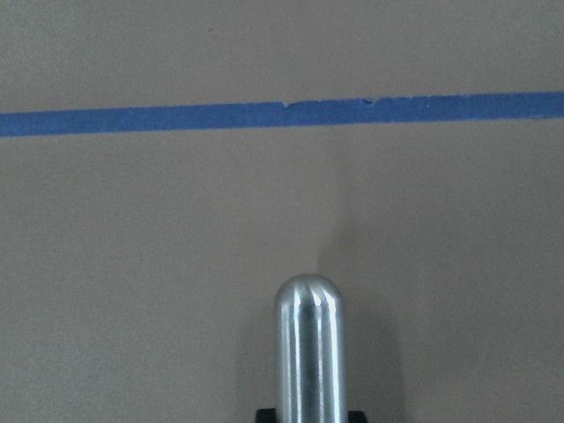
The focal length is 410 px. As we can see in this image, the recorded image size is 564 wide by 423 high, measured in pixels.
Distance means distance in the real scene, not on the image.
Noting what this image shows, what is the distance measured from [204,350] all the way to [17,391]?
87 millimetres

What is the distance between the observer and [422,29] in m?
0.154

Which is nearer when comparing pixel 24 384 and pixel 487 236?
pixel 487 236

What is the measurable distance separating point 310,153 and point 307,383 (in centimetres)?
8.5

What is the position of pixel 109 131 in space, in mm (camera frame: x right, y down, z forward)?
(-71, -34, 167)

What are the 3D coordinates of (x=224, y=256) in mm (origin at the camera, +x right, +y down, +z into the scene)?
(-24, 17, 167)

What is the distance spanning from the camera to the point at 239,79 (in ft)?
0.530

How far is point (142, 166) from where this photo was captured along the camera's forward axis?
0.167 metres

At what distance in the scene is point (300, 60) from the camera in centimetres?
15.9

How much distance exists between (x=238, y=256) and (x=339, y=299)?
0.143ft

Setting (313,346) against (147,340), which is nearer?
(313,346)

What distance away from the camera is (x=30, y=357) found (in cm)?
17.7

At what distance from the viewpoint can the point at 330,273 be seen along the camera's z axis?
16.3cm

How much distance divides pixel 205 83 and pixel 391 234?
9.5cm

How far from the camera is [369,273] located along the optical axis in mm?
162

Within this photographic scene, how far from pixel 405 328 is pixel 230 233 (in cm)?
7.9

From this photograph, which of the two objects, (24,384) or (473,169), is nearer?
(473,169)

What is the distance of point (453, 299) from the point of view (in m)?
0.160

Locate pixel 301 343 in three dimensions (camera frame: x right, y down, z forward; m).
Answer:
(0.007, 0.046, 0.146)

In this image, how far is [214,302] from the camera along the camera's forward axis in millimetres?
168

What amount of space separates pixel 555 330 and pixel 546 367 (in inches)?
0.58
